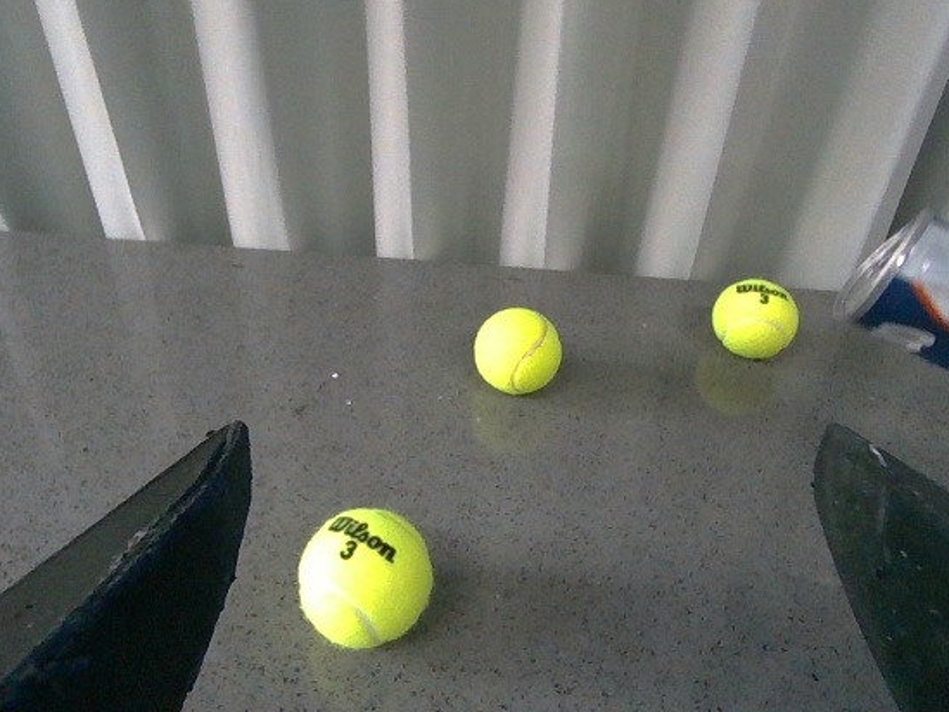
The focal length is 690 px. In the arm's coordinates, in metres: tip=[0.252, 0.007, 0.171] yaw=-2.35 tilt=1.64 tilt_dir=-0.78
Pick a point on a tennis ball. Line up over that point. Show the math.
Tennis ball: at (367, 574)
Going straight down, the gripper lands: below the picture
Offset right in the picture ≈ -0.050 m
Offset up in the picture ≈ 0.157 m
Picture right, in the arm's axes = (cos(yaw), sin(yaw)) = (cos(-2.35), sin(-2.35)) = (-0.703, -0.711)
Picture up, in the arm's axes = (-sin(yaw), cos(yaw)) = (0.711, -0.703)
Move = offset right · picture right + offset up · picture up = -0.050 · (-0.703, -0.711) + 0.157 · (0.711, -0.703) = (0.147, -0.075) m
New position = tip + move = (0.252, 0.007) + (0.147, -0.075) = (0.399, -0.068) m
Length of the move = √(0.147² + (-0.075)²) = 0.165 m
Lined up before moving (within 0.02 m)? 0.165 ≥ 0.02, so no
